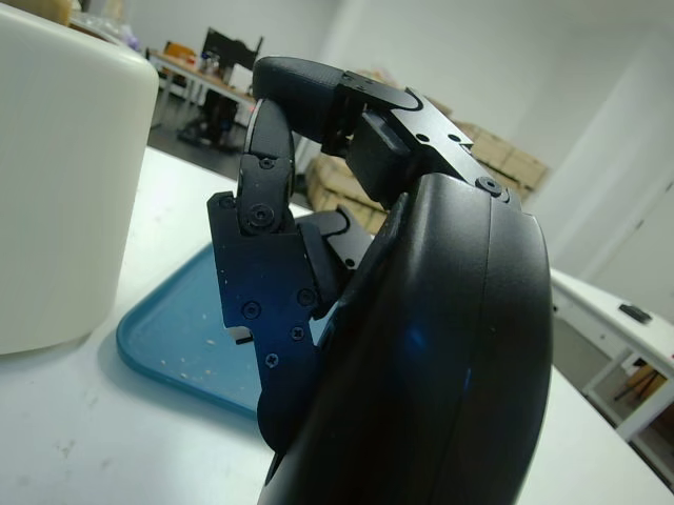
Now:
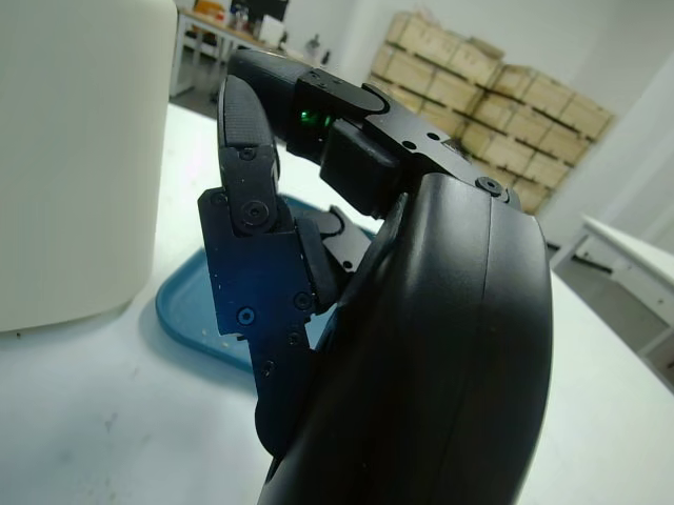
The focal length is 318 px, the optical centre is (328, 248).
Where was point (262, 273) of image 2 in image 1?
moved
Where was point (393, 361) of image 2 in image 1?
on the gripper
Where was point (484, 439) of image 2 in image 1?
on the gripper
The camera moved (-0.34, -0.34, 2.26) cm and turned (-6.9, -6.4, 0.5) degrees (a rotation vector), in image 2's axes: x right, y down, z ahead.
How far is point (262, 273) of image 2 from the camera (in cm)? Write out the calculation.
Match in image 1: it moved, so can't triangulate
Depth ≈ 7.6 cm
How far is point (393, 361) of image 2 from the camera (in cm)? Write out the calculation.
Match in image 1: it moves with the camera, so can't triangulate
Depth ≈ 5.4 cm
